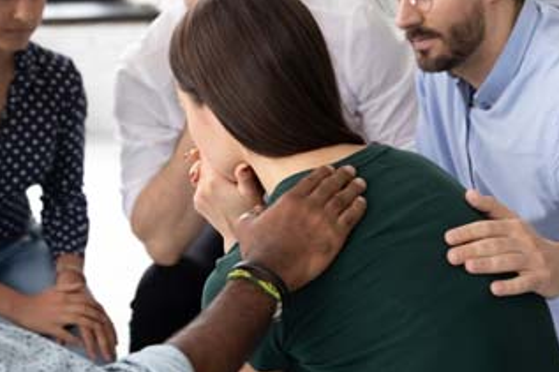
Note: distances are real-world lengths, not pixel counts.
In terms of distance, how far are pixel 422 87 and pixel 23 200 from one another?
3.08ft

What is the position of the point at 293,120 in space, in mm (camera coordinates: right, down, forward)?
(17, -79, 1631)

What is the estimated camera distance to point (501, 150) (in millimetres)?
2289

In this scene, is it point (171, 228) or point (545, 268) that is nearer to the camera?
point (545, 268)

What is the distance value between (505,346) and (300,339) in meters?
0.23

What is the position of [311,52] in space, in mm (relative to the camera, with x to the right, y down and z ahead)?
(38, -163, 1637)

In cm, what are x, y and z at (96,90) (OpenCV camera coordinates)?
(-92, -48, 670)

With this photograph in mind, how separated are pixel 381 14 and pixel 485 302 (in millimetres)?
1413

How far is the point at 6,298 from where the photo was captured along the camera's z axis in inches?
108

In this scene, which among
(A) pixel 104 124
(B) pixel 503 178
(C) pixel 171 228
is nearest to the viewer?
(B) pixel 503 178

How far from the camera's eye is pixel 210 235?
2.83m

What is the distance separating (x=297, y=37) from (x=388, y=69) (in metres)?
1.17

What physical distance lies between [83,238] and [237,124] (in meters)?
1.38

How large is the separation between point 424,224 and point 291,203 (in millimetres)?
156

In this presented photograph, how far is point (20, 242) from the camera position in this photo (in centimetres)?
294

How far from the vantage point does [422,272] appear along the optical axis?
153cm

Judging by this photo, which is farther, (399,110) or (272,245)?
(399,110)

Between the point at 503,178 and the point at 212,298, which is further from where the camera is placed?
the point at 503,178

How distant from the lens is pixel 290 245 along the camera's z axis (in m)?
1.50

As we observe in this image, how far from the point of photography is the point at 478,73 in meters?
2.37

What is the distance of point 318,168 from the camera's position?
1.59m

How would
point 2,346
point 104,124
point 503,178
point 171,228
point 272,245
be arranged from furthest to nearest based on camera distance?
point 104,124 → point 171,228 → point 503,178 → point 272,245 → point 2,346

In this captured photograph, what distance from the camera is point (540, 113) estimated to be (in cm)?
221
